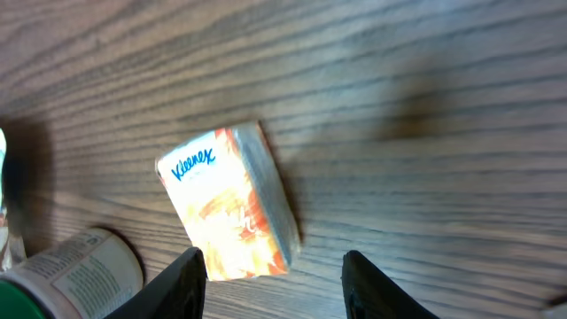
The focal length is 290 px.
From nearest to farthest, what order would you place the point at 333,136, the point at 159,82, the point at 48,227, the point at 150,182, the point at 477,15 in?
the point at 477,15
the point at 333,136
the point at 159,82
the point at 150,182
the point at 48,227

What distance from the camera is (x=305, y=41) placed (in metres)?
0.129

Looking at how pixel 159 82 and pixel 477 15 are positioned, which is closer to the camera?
pixel 477 15

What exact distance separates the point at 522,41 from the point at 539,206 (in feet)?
0.215

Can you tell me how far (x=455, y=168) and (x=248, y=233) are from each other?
94mm

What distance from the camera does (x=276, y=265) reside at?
129mm

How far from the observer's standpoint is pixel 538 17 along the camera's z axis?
0.100 metres

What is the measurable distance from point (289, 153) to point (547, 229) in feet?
0.372

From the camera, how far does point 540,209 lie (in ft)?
0.378

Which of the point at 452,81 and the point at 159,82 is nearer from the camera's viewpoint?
the point at 452,81

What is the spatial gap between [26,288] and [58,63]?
13.6cm

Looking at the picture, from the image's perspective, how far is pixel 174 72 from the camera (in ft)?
0.514

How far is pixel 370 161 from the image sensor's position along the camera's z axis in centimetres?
13.3

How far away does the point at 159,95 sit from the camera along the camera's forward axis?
164 millimetres

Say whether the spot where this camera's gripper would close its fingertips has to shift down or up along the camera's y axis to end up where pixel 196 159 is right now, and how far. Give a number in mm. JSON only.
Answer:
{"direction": "up", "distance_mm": 34}

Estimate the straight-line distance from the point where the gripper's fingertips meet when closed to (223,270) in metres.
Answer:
0.055

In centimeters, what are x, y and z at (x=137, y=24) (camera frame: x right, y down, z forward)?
(-7.8, -7.3, 15.6)

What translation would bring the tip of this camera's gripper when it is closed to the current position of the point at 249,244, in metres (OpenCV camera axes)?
(-0.014, 0.004, 0.035)

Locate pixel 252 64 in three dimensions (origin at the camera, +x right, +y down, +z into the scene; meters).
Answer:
(-0.014, -0.046, 0.140)

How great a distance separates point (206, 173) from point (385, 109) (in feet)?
0.276

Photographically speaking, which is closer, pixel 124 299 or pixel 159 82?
pixel 159 82

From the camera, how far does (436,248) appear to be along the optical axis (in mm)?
134

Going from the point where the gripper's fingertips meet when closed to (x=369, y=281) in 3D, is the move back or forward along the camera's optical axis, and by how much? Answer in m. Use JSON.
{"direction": "back", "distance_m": 0.024}

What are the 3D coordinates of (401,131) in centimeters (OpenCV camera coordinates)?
(5.3, -1.2, 12.5)

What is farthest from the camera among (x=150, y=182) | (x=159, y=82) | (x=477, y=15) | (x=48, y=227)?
(x=48, y=227)

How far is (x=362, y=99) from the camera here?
0.127 m

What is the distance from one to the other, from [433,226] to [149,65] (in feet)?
0.555
